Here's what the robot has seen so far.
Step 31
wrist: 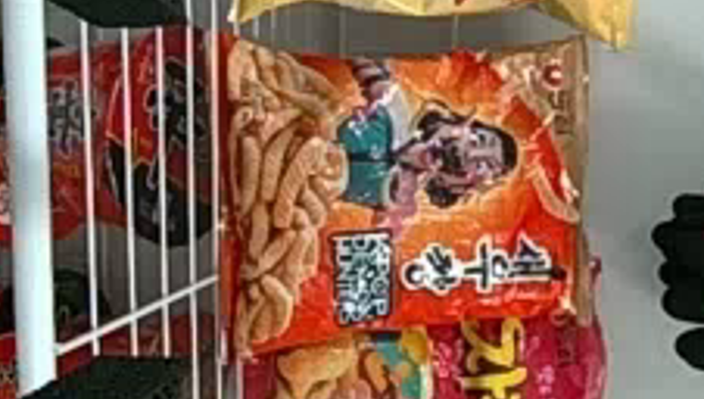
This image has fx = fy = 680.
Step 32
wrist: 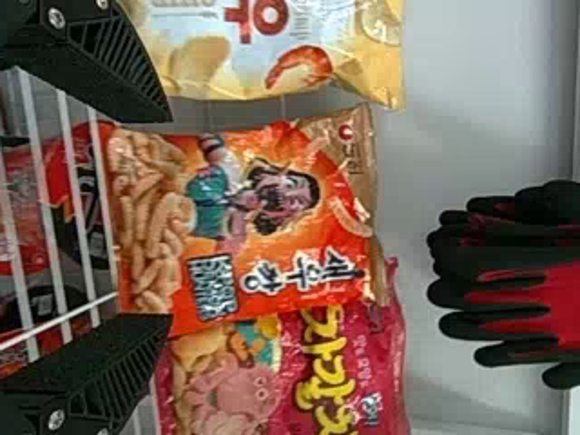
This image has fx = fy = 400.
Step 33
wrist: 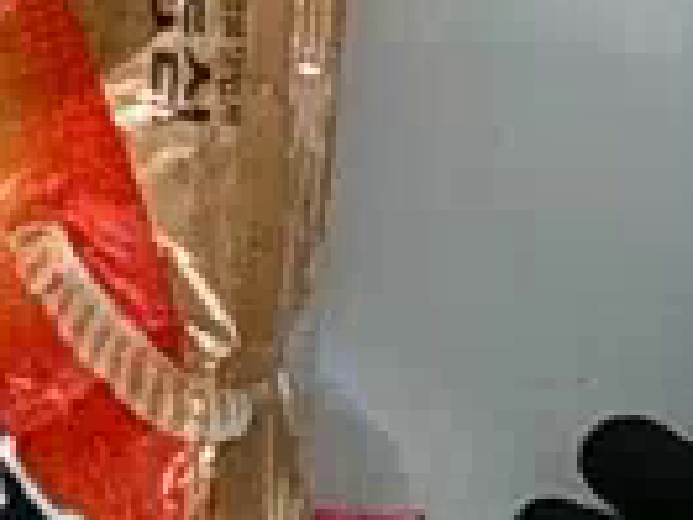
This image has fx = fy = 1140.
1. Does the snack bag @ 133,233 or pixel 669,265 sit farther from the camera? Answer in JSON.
{"answer": "pixel 669,265"}
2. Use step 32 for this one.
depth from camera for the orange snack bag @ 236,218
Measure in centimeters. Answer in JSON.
{"answer_cm": 30.0}
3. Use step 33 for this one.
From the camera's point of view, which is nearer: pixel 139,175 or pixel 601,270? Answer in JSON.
{"answer": "pixel 139,175"}
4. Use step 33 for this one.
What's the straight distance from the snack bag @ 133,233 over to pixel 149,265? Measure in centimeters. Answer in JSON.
{"answer_cm": 0.5}
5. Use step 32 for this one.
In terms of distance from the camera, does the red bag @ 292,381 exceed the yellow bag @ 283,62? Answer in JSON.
{"answer": true}
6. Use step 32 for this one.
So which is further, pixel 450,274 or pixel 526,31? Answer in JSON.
{"answer": "pixel 526,31"}
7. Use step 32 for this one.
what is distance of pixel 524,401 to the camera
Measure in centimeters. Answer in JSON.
{"answer_cm": 36.0}
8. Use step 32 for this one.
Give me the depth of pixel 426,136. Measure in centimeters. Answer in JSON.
{"answer_cm": 34.9}
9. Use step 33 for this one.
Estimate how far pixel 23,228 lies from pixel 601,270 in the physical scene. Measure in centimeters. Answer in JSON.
{"answer_cm": 10.4}
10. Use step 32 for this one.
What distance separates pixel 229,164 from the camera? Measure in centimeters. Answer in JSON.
{"answer_cm": 30.4}
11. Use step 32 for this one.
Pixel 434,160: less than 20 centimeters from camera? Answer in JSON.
{"answer": false}
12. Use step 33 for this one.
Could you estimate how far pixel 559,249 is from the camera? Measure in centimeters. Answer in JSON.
{"answer_cm": 21.5}
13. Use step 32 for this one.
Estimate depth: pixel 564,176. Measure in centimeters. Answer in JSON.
{"answer_cm": 32.0}
